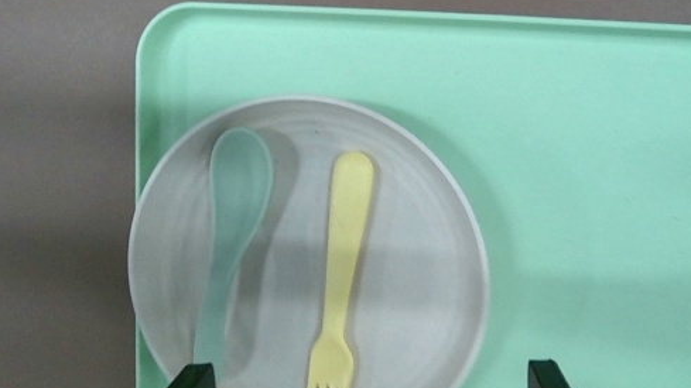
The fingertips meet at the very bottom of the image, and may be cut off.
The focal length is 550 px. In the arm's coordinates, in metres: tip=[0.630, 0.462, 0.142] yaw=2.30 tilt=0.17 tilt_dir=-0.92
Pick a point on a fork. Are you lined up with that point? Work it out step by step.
Fork: pixel (331, 363)
Going straight down, the gripper lands at: (430, 256)
Gap right in the image: about -0.057 m
Gap up in the image: about -0.063 m
Image right, in the arm's axes = (cos(yaw), sin(yaw)) = (cos(2.30), sin(2.30)) = (-0.666, 0.746)
Image up, in the arm's axes = (-sin(yaw), cos(yaw)) = (-0.746, -0.666)
Move = gap right * image right + gap up * image up = -0.057 * (-0.666, 0.746) + (-0.063) * (-0.746, -0.666) = (0.085, -0.001) m
Goal = tip + move = (0.630, 0.462) + (0.085, -0.001) = (0.715, 0.461) m
Length of the move = sqrt(0.085^2 + (-0.001)^2) = 0.085 m
Lined up (within 0.02 m)? 0.085 >= 0.02, so no
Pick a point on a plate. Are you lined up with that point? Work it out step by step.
Plate: pixel (420, 295)
Going straight down, the gripper lands at: (430, 256)
Gap right in the image: about -0.007 m
Gap up in the image: about -0.022 m
Image right, in the arm's axes = (cos(yaw), sin(yaw)) = (cos(2.30), sin(2.30)) = (-0.666, 0.746)
Image up, in the arm's axes = (-sin(yaw), cos(yaw)) = (-0.746, -0.666)
Move = gap right * image right + gap up * image up = -0.007 * (-0.666, 0.746) + (-0.022) * (-0.746, -0.666) = (0.021, 0.009) m
Goal = tip + move = (0.630, 0.462) + (0.021, 0.009) = (0.651, 0.471) m
Length of the move = sqrt(0.021^2 + 0.009^2) = 0.023 m
Lined up (within 0.02 m)? 0.023 >= 0.02, so no
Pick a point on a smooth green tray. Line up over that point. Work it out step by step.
Smooth green tray: pixel (654, 172)
Going straight down, the gripper lands at: (430, 256)
Gap right in the image: about 0.116 m
Gap up in the image: about 0.046 m
Image right, in the arm's axes = (cos(yaw), sin(yaw)) = (cos(2.30), sin(2.30)) = (-0.666, 0.746)
Image up, in the arm's axes = (-sin(yaw), cos(yaw)) = (-0.746, -0.666)
Move = gap right * image right + gap up * image up = 0.116 * (-0.666, 0.746) + 0.046 * (-0.746, -0.666) = (-0.112, 0.056) m
Goal = tip + move = (0.630, 0.462) + (-0.112, 0.056) = (0.518, 0.518) m
Length of the move = sqrt((-0.112)^2 + 0.056^2) = 0.125 m
Lined up already (within 0.02 m)? 0.125 >= 0.02, so no
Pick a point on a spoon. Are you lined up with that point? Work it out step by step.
Spoon: pixel (240, 154)
Going straight down, the gripper lands at: (430, 256)
Gap right in the image: about -0.098 m
Gap up in the image: about 0.058 m
Image right, in the arm's axes = (cos(yaw), sin(yaw)) = (cos(2.30), sin(2.30)) = (-0.666, 0.746)
Image up, in the arm's axes = (-sin(yaw), cos(yaw)) = (-0.746, -0.666)
Move = gap right * image right + gap up * image up = -0.098 * (-0.666, 0.746) + 0.058 * (-0.746, -0.666) = (0.022, -0.112) m
Goal = tip + move = (0.630, 0.462) + (0.022, -0.112) = (0.652, 0.350) m
Length of the move = sqrt(0.022^2 + (-0.112)^2) = 0.114 m
Lined up (within 0.02 m)? 0.114 >= 0.02, so no
